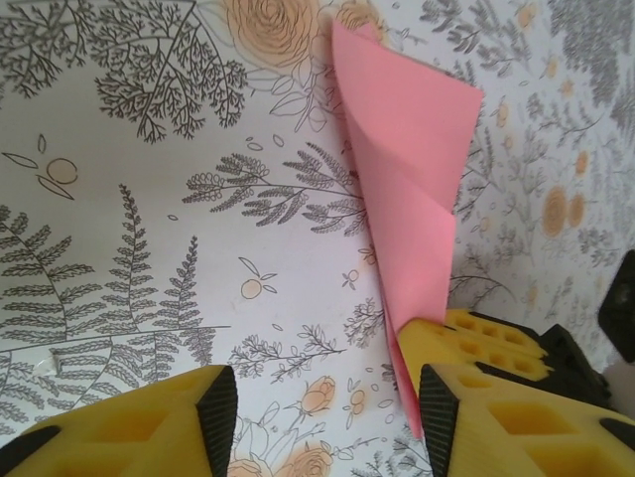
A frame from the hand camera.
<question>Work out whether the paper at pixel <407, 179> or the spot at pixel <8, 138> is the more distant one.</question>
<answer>The paper at pixel <407, 179></answer>
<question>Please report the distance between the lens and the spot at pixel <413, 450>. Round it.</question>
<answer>9 in</answer>
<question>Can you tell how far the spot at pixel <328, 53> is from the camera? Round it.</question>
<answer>6 in</answer>
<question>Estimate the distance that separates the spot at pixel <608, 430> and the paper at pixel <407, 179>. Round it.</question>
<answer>5 in</answer>
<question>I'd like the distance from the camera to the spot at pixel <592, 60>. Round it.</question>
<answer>12 in</answer>
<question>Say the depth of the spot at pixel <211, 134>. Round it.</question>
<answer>5 in</answer>
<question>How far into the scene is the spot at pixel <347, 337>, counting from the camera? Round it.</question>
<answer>7 in</answer>
